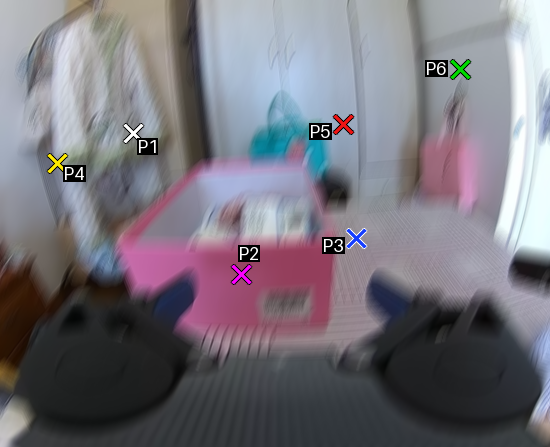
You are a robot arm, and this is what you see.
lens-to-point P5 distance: 1176 mm
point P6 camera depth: 769 mm
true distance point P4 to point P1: 601 mm
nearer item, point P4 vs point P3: Point P3
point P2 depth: 228 mm
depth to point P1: 1004 mm
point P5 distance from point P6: 618 mm
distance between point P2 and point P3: 254 mm
